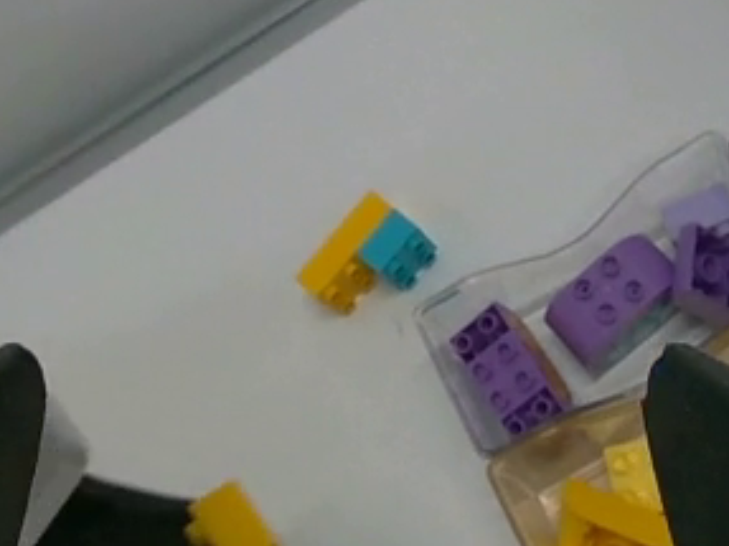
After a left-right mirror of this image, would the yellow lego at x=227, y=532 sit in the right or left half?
Right.

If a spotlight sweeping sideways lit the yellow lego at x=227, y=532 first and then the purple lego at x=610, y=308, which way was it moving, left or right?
Right.

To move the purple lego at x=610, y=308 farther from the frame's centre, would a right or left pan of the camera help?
Left.

